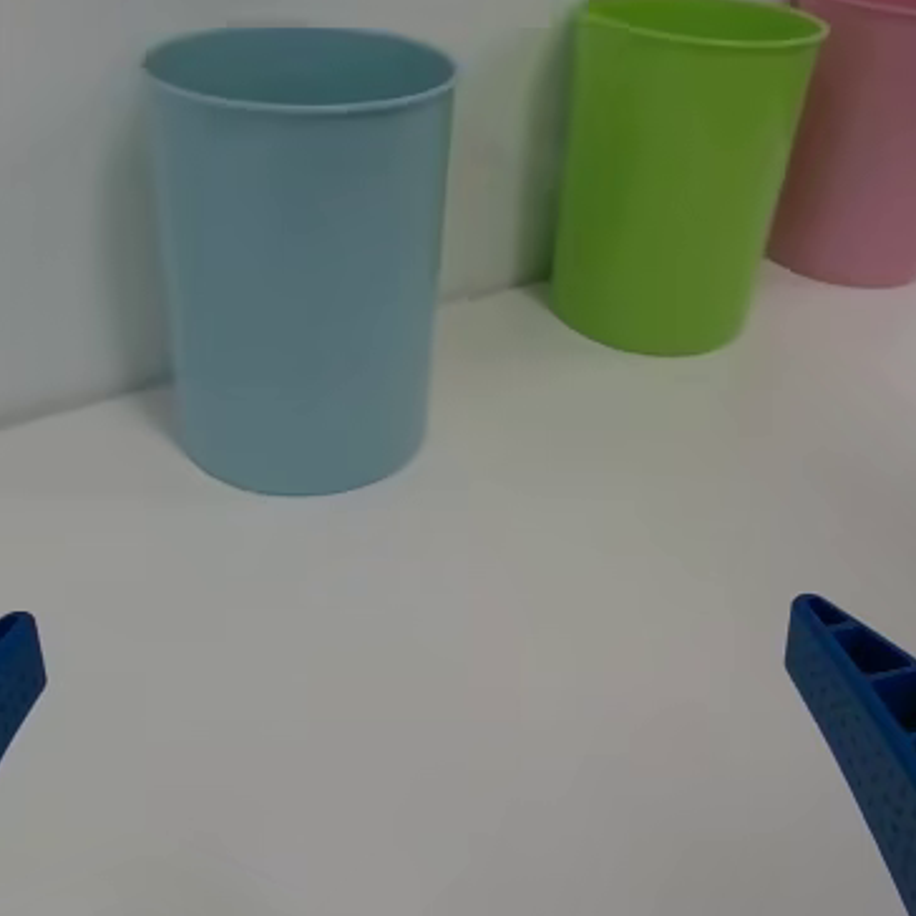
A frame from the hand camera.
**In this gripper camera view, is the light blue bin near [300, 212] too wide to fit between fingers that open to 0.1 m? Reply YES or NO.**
YES

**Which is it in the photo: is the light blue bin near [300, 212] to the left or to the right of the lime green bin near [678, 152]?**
left

